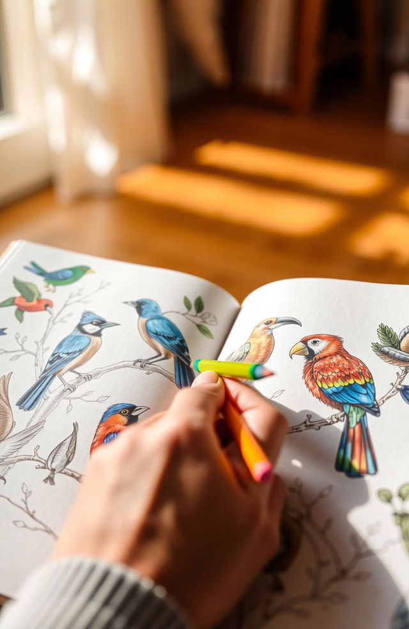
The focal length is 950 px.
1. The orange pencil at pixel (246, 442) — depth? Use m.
0.467
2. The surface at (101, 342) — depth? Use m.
0.585
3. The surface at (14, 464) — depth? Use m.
0.510
